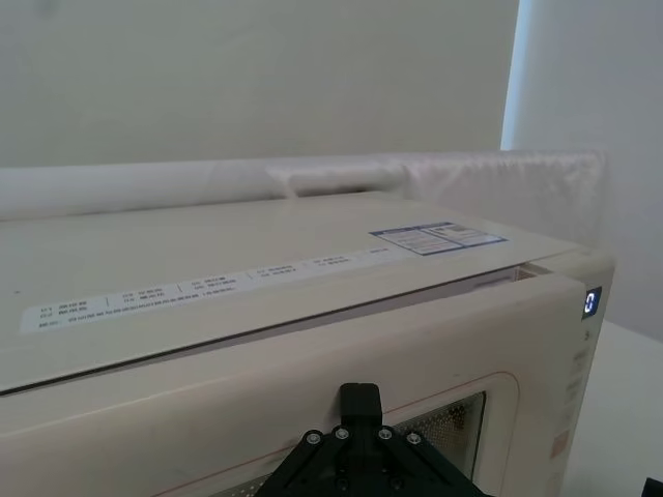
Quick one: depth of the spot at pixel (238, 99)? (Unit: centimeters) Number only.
53

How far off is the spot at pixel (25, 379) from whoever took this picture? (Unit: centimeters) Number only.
15

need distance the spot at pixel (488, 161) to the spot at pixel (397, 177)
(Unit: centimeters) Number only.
20

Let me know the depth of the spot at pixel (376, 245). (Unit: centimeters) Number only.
30

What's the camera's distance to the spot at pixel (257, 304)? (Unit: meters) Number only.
0.20

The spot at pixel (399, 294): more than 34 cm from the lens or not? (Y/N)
N

